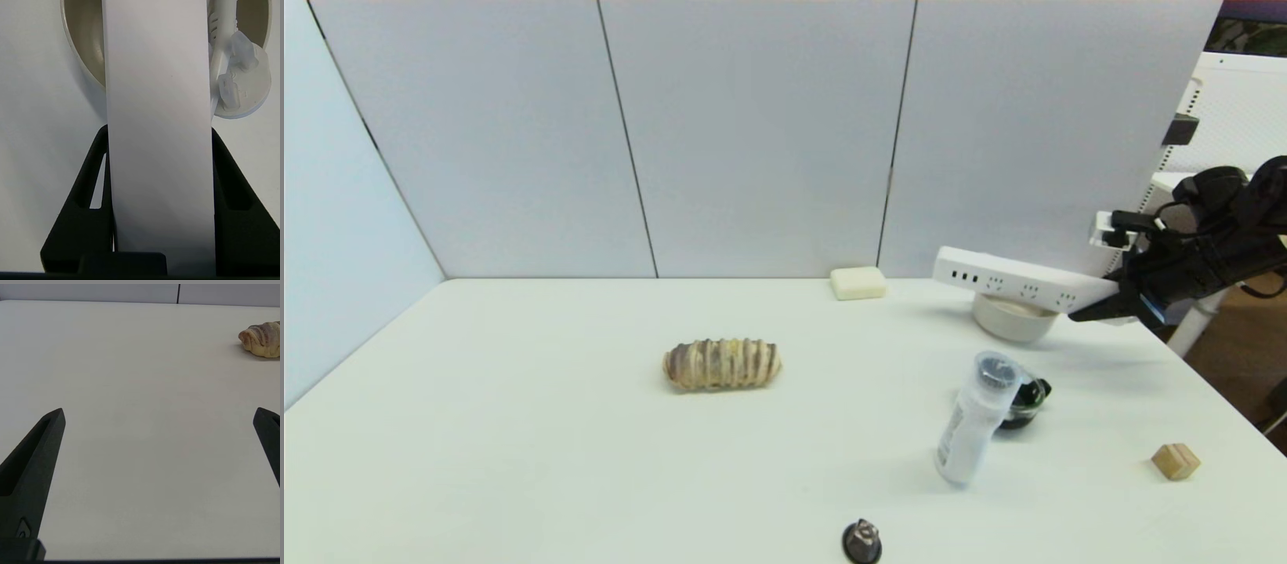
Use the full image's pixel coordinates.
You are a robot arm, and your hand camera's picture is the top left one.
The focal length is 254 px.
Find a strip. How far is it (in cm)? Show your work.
Pixel: (158, 128)
Endpoints: (109, 140), (211, 135)
Size in the image = sqrt((211 - 109)**2 + (140 - 135)**2) = 102 px
Real size ~ 3.2 cm
Depth = focal length * real size / size in the image = 254 * 3.2 / 102 = 8.0 cm
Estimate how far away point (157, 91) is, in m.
0.079
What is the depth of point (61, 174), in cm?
19.1
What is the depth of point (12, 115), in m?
0.181
